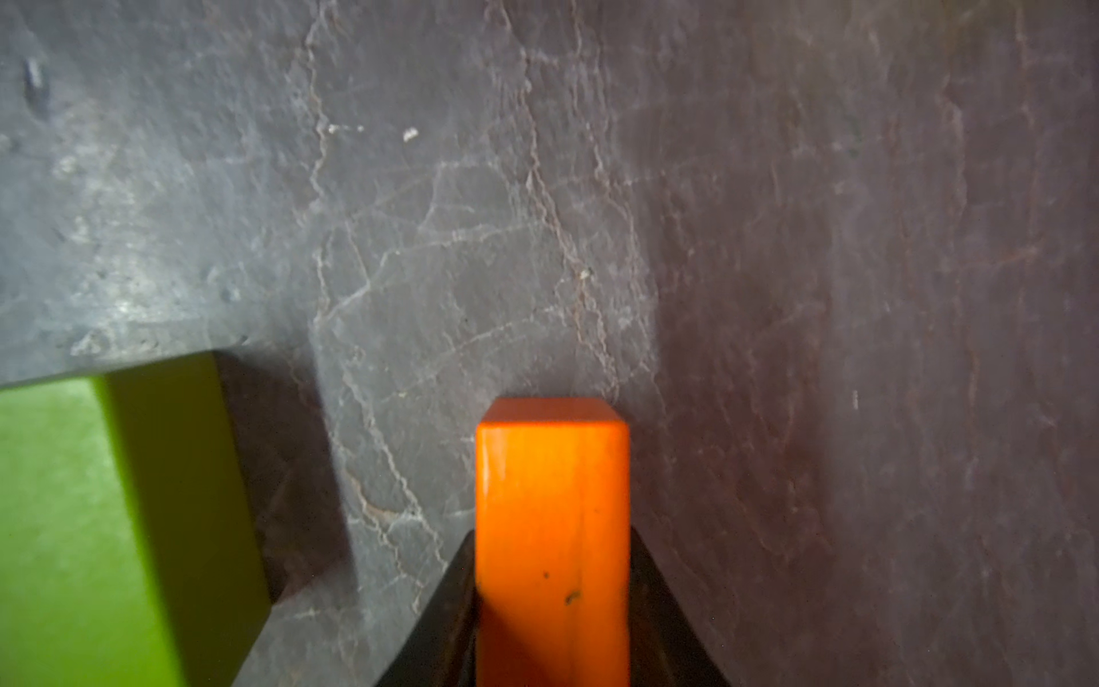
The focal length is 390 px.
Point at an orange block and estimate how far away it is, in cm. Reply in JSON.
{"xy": [551, 445], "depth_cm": 7.3}
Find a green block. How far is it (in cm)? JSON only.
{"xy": [135, 588], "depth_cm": 6.1}
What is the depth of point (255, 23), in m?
0.084
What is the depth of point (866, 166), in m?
0.128
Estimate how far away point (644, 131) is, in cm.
10.8
